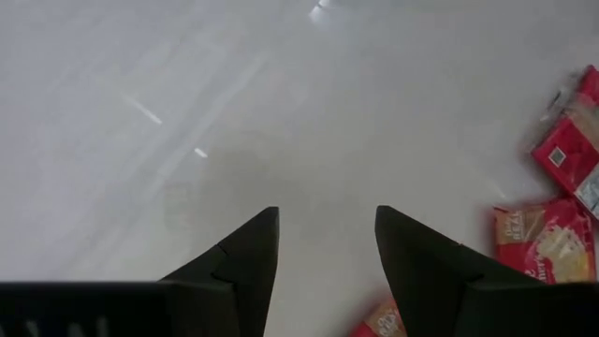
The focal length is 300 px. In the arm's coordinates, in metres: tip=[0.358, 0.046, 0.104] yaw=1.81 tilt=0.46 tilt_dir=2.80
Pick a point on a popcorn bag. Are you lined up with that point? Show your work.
Popcorn bag: at (544, 234)
Spot straight below the gripper: (277, 204)
Offset right in the picture ~ 0.217 m
Offset up in the picture ~ -0.028 m
Picture right, in the arm's axes = (cos(yaw), sin(yaw)) = (cos(1.81), sin(1.81)) = (-0.237, 0.972)
Picture up, in the arm's axes = (-sin(yaw), cos(yaw)) = (-0.972, -0.237)
Move = offset right * picture right + offset up * picture up = 0.217 * (-0.237, 0.972) + (-0.028) * (-0.972, -0.237) = (-0.024, 0.218) m
Goal = tip + move = (0.358, 0.046) + (-0.024, 0.218) = (0.334, 0.264) m
Length of the move = sqrt((-0.024)**2 + 0.218**2) = 0.219 m
Lined up (within 0.02 m)? 0.219 >= 0.02, so no
